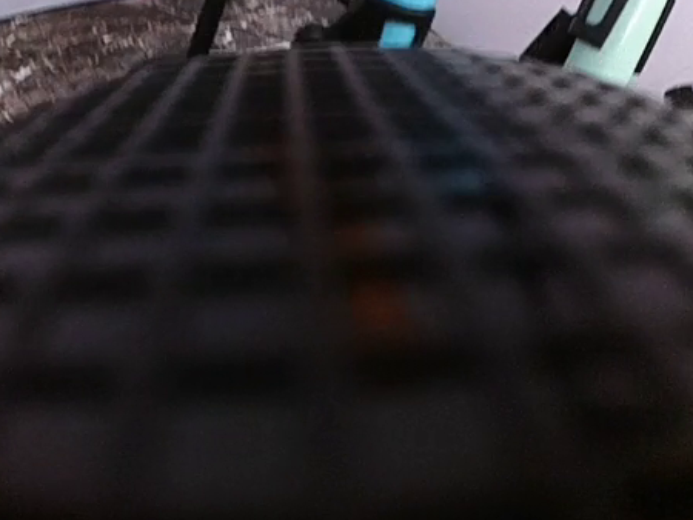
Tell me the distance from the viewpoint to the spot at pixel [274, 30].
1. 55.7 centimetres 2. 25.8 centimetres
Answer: 1.
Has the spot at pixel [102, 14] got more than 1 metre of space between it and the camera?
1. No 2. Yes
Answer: 1.
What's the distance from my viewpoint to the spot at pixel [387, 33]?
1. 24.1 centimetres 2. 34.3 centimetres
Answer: 1.
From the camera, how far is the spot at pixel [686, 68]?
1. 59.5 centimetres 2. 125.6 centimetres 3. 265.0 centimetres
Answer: 1.
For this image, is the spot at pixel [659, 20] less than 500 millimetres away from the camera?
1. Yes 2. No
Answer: 1.
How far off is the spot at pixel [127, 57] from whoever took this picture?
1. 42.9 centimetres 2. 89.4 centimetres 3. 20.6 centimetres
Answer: 1.
